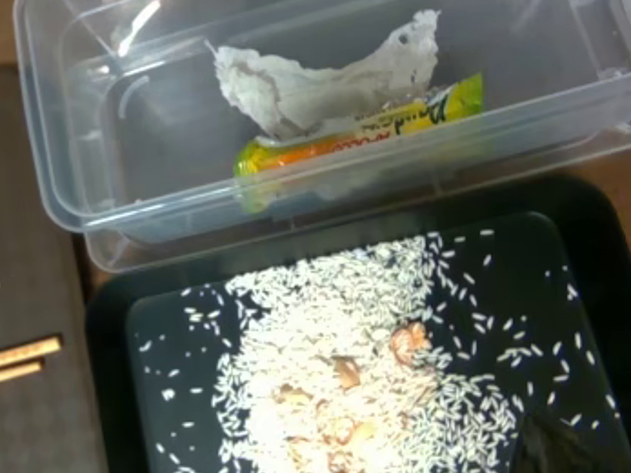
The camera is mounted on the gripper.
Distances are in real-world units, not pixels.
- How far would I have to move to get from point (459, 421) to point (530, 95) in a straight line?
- approximately 186 millimeters
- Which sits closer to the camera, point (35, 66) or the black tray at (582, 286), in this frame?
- point (35, 66)
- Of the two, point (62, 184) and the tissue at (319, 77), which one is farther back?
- the tissue at (319, 77)
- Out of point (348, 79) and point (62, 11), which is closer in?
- point (62, 11)
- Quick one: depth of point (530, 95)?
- approximately 361 millimeters
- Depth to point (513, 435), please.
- approximately 322 millimeters
